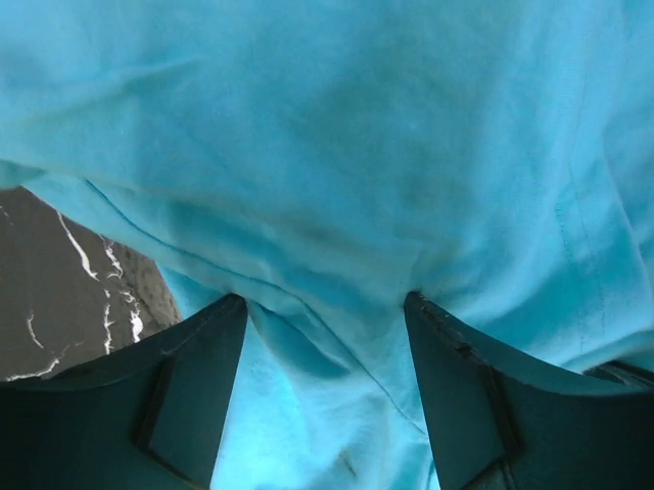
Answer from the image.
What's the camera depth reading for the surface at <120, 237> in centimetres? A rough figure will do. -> 12 cm.
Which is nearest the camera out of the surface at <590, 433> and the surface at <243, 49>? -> The surface at <590, 433>.
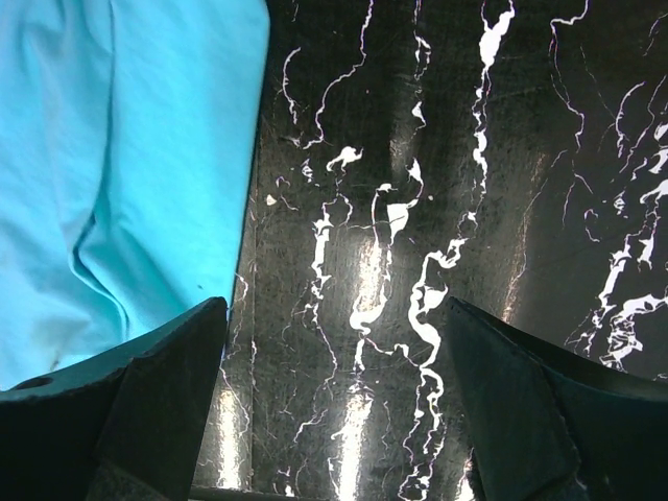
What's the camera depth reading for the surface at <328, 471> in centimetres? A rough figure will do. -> 34 cm.
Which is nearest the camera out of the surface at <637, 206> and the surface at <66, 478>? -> The surface at <66, 478>.
